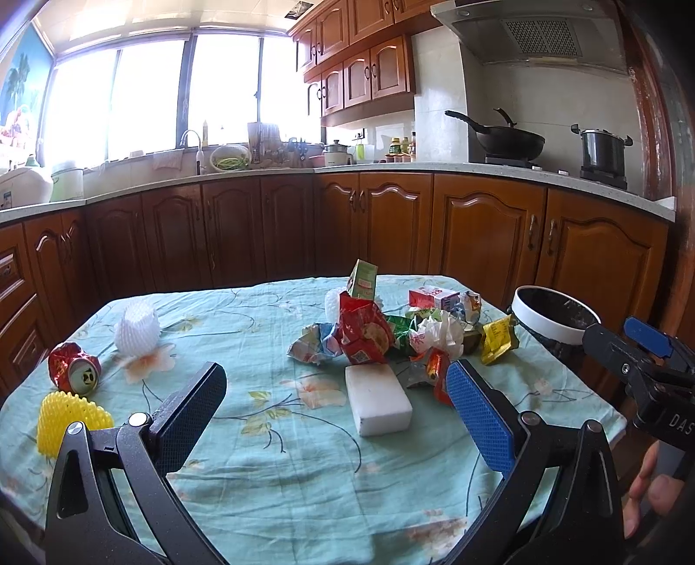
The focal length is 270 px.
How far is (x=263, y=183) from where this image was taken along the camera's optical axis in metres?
1.464

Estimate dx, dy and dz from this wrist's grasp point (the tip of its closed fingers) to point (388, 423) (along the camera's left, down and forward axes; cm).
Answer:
(-4.8, 8.7, 8.1)

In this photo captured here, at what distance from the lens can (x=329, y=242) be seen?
5.331ft

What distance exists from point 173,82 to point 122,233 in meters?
1.408

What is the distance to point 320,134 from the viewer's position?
7.360 ft

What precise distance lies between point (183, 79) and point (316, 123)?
1303 millimetres

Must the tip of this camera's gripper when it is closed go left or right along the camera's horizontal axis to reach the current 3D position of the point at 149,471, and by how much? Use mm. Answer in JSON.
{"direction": "left", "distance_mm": 44}

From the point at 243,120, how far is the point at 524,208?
2.025 metres

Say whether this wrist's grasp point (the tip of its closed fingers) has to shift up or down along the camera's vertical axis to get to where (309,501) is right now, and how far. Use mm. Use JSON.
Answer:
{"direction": "down", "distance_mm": 128}

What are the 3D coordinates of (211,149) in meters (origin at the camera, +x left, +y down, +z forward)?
(0.887, -0.986, 1.617)

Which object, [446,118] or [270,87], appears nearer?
[446,118]

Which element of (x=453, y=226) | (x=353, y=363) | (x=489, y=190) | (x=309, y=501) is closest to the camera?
(x=309, y=501)

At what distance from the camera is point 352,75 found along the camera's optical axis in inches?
56.29

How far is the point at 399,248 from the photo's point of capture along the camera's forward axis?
1177mm

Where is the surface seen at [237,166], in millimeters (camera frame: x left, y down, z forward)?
(675, -831, 1653)

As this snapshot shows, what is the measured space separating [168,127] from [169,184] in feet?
2.909

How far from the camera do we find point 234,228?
1452 mm

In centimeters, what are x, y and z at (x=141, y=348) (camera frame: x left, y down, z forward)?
(27.1, 8.9, 30.0)

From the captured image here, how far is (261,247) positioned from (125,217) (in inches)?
33.47

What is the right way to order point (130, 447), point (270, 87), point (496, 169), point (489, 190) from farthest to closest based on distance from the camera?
point (270, 87) → point (489, 190) → point (496, 169) → point (130, 447)

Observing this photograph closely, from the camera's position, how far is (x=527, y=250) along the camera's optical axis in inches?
27.17

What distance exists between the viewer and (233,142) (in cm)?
173.2

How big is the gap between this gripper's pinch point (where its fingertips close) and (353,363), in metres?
0.176

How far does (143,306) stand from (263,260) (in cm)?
131.1

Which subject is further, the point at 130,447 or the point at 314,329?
the point at 314,329

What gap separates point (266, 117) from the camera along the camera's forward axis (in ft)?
6.303

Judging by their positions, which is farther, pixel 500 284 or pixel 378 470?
pixel 500 284
